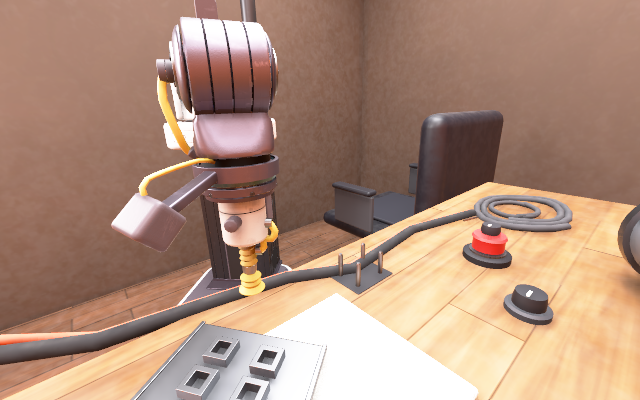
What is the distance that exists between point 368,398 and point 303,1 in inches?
100.10

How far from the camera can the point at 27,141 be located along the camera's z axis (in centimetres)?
138.8

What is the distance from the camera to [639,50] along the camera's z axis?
4.610 feet

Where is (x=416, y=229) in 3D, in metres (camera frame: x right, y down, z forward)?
(0.274, 0.084, 0.801)

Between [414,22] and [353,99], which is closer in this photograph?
[414,22]

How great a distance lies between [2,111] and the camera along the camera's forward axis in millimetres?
1315

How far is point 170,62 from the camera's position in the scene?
19.6 centimetres

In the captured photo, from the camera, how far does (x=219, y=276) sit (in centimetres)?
140.4

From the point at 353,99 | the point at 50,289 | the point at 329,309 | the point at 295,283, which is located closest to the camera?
the point at 329,309

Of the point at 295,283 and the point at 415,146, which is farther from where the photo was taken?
the point at 415,146

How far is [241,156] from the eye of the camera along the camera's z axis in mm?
207

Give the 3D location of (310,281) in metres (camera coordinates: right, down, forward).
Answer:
(-0.020, 0.171, 0.592)

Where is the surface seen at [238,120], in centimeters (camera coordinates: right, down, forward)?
(-6.1, -6.0, 21.1)

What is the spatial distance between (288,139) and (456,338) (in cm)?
210.0

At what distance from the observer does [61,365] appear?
4.148ft

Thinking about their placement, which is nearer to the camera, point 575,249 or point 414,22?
point 575,249

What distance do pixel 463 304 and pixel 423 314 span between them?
0.084 meters

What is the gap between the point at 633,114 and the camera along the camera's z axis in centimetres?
146.6

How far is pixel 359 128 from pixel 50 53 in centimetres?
227.3

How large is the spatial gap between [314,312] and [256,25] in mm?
428

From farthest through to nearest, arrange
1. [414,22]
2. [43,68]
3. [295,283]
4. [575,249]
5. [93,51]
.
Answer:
[414,22], [93,51], [43,68], [575,249], [295,283]

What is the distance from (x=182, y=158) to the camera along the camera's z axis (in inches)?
73.19

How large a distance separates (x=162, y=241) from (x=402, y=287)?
50.2 cm
